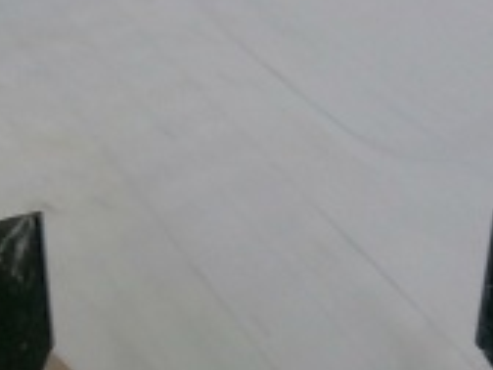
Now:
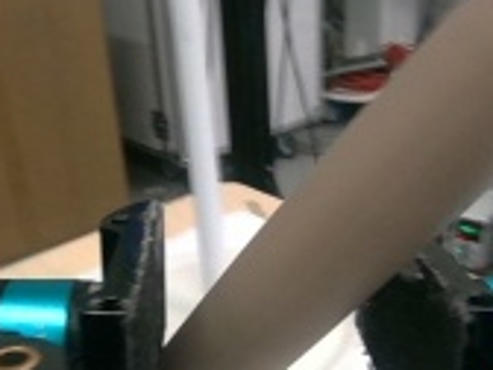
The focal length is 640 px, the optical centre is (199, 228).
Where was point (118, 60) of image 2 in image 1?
out of view
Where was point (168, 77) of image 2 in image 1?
out of view
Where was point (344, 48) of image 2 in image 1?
out of view
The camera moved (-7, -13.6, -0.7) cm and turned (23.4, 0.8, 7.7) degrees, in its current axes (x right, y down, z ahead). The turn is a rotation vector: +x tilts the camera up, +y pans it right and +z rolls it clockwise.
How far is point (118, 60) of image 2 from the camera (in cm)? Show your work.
Match in image 1: out of view, so can't triangulate
Depth ~ 241.7 cm
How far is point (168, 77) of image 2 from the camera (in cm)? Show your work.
Match in image 1: out of view, so can't triangulate
Depth ~ 223.3 cm
